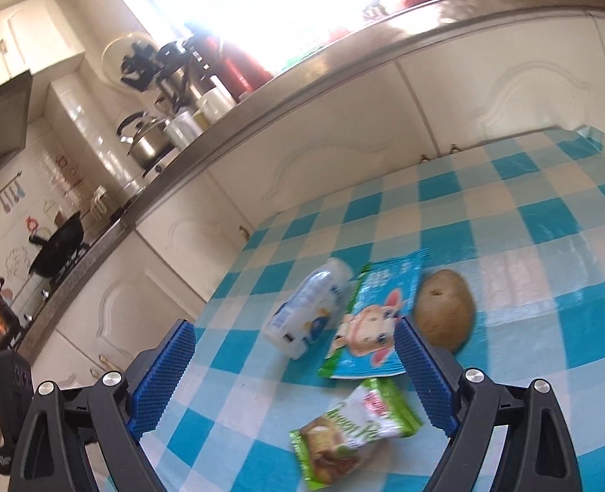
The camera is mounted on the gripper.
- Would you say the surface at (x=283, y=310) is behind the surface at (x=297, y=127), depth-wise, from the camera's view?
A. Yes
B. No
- B. No
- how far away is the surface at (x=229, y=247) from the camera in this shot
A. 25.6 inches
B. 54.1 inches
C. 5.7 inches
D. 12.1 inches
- A. 25.6 inches
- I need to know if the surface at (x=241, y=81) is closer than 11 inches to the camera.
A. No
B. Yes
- A. No
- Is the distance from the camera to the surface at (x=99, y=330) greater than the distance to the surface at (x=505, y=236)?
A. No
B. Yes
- B. Yes
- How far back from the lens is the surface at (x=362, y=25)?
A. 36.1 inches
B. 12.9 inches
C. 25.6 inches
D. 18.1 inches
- C. 25.6 inches
